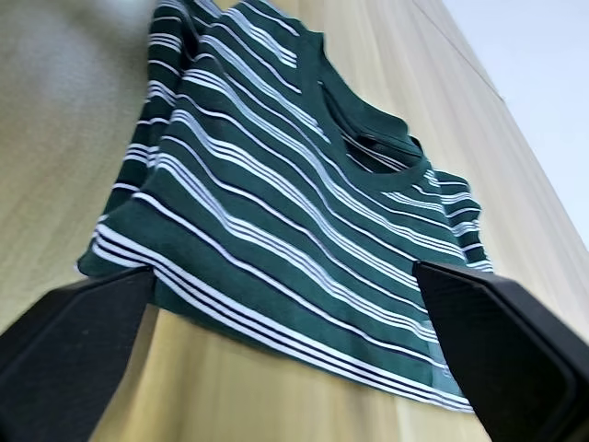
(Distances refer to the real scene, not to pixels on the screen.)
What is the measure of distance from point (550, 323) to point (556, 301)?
1.324 feet

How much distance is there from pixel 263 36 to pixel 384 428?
0.257 metres

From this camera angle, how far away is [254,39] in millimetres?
191

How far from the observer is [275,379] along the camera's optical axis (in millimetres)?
122

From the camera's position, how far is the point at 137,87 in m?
0.145

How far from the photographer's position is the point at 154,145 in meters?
0.127

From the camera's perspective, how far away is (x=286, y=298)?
0.435 ft

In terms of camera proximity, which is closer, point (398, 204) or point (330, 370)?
point (330, 370)

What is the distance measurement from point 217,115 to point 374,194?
0.127 metres

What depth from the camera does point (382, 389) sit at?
0.150 meters

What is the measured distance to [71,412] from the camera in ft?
0.196

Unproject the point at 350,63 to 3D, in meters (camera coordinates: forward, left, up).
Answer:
(0.287, -0.058, 0.180)

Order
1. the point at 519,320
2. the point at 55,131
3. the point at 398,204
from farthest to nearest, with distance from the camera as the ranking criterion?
the point at 398,204 > the point at 55,131 > the point at 519,320

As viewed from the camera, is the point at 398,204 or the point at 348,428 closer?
the point at 348,428

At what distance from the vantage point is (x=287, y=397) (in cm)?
12.3

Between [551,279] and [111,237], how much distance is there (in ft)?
1.607

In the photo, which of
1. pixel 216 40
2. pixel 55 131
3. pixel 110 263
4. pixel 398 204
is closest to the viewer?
pixel 110 263

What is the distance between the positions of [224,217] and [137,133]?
58mm

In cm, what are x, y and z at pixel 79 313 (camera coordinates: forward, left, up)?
(6.1, 4.7, -1.6)

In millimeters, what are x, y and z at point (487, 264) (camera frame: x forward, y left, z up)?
(247, -171, -22)

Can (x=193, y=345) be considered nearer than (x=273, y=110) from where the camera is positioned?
Yes

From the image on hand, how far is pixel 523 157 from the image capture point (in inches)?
20.20

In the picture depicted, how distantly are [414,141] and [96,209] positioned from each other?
0.274m
